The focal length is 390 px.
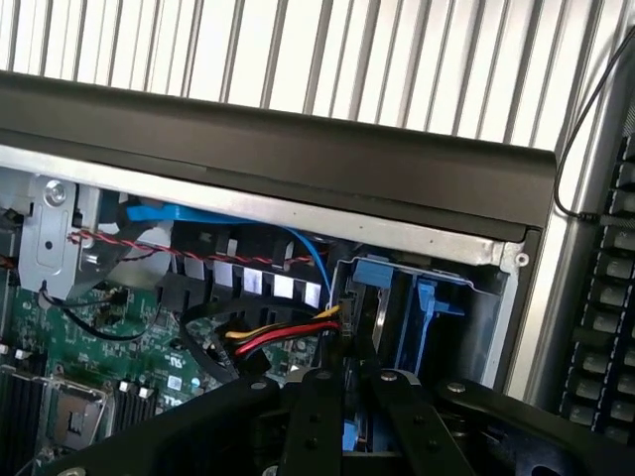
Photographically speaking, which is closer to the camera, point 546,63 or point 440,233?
point 440,233

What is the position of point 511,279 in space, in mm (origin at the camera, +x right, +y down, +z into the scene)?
(74, 14, 148)

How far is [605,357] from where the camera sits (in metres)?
0.266

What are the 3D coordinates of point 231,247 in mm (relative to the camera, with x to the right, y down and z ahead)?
(-53, 3, 241)

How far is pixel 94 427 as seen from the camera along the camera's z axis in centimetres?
37.2

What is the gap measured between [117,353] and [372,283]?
304 mm

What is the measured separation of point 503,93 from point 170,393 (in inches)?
15.19

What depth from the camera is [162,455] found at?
0.246ft

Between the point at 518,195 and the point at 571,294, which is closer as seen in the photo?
the point at 518,195

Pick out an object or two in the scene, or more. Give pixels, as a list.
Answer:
- disk [349, 436]

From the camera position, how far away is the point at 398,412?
90 mm

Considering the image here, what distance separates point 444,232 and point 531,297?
0.199m

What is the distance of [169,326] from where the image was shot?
35.4cm

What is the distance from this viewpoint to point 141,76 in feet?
1.211

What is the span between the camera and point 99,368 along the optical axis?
1.224 feet

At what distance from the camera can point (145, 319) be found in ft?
1.178

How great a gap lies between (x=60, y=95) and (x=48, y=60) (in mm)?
266

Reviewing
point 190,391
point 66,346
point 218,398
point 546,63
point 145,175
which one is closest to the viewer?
point 218,398
